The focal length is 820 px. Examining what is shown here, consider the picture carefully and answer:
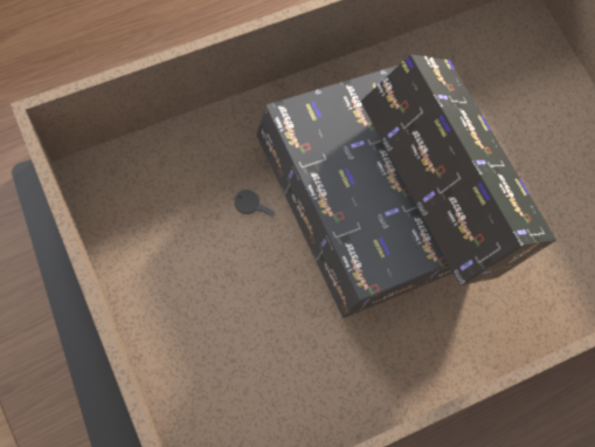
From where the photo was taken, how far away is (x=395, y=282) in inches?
29.47

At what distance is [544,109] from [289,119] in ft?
0.999

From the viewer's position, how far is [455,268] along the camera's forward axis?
71.5 cm

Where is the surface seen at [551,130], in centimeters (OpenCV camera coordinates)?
(27.7, -10.1, 89.9)

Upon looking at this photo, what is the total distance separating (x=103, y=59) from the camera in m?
0.886

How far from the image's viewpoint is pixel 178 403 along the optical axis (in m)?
0.772

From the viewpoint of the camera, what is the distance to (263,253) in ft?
2.711

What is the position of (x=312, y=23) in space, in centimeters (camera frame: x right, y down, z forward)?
(1.5, -19.6, 81.2)

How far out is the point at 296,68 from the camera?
88.6 cm

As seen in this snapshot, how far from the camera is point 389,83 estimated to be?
751mm

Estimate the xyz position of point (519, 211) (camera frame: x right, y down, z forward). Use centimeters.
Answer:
(18.9, -1.0, 70.2)

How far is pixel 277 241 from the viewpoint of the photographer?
2.728ft

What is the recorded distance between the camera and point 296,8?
2.578 feet

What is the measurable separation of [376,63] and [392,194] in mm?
195
